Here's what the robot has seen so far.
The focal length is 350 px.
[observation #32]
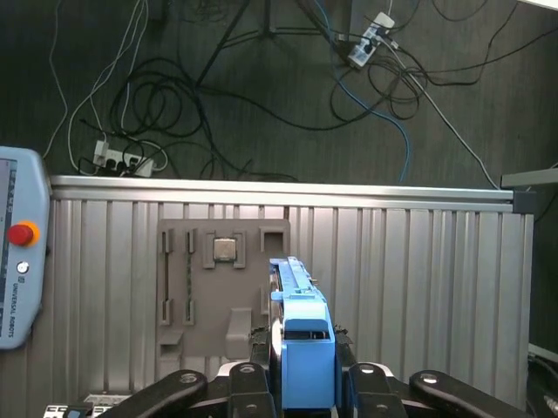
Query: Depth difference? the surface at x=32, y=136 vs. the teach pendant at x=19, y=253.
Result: 33.5 inches
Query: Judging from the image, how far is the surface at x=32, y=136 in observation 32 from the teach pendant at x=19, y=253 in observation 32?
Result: 43.3 inches
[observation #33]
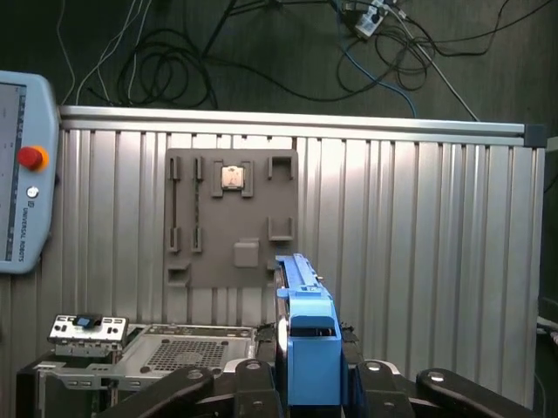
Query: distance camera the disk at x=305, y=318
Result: 5.2 inches
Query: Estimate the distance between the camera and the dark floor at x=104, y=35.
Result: 53.3 inches
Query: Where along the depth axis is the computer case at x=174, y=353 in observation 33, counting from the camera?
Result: 17.3 inches
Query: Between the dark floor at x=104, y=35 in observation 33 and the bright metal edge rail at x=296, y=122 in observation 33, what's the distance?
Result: 47.8 inches
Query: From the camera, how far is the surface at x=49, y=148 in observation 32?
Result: 53.1 inches
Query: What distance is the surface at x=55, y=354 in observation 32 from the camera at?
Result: 21.1 inches
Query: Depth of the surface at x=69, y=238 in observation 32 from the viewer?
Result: 21.1 inches
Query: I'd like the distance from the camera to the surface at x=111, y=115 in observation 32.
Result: 53.2 inches
